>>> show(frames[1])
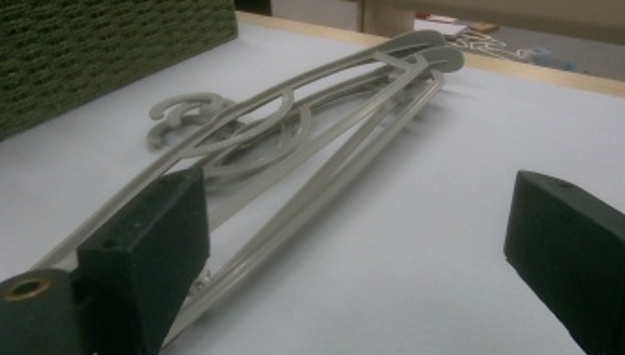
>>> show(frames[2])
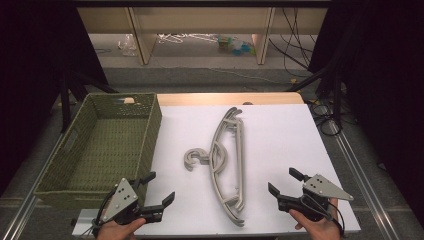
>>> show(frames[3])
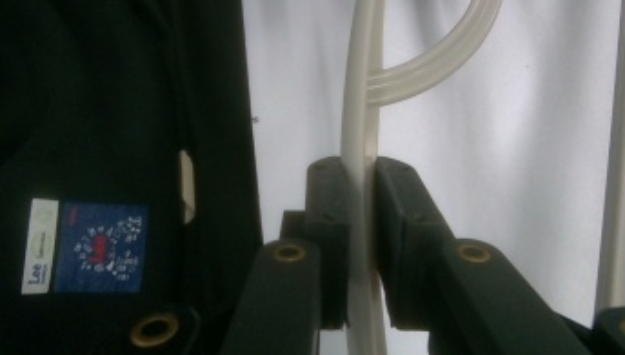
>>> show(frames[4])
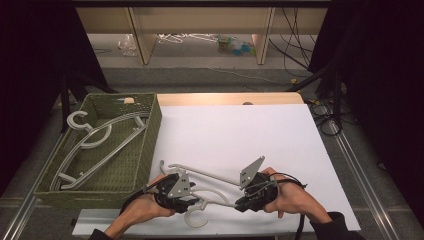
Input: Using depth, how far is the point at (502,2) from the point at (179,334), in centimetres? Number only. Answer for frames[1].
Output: 171.4
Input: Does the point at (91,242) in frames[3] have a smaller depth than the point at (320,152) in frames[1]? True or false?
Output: true
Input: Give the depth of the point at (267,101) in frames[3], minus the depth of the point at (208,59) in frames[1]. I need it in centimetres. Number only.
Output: -30.4
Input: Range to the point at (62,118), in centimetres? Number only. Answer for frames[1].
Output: 38.8
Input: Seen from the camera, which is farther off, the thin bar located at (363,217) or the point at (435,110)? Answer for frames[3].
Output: point at (435,110)
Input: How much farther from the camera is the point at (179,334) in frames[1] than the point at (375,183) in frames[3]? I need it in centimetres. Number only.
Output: 11.9
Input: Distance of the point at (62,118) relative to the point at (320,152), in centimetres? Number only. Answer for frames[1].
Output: 26.1
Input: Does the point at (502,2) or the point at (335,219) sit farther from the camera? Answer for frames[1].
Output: point at (502,2)
